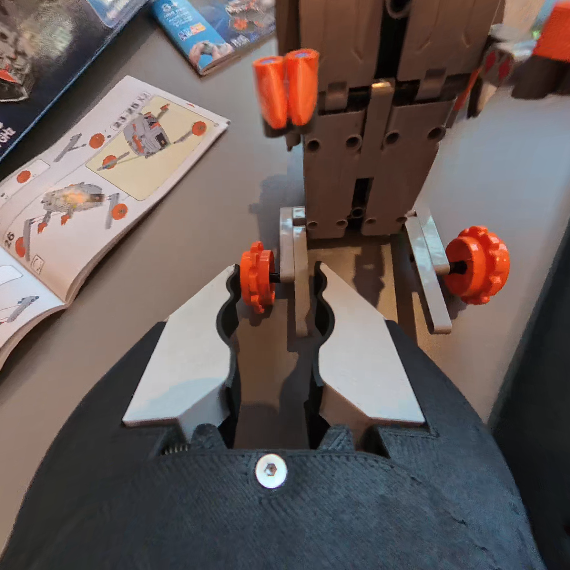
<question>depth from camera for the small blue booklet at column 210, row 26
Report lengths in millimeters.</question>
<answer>Approx. 249 mm</answer>
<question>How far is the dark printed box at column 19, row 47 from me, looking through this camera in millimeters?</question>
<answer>Approx. 191 mm</answer>
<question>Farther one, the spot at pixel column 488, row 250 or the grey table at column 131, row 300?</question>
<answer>The grey table at column 131, row 300</answer>
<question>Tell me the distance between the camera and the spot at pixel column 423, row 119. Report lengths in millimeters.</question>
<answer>Approx. 100 mm</answer>
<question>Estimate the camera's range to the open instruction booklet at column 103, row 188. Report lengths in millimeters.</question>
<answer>Approx. 201 mm</answer>
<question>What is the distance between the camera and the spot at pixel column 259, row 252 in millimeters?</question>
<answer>Approx. 144 mm</answer>
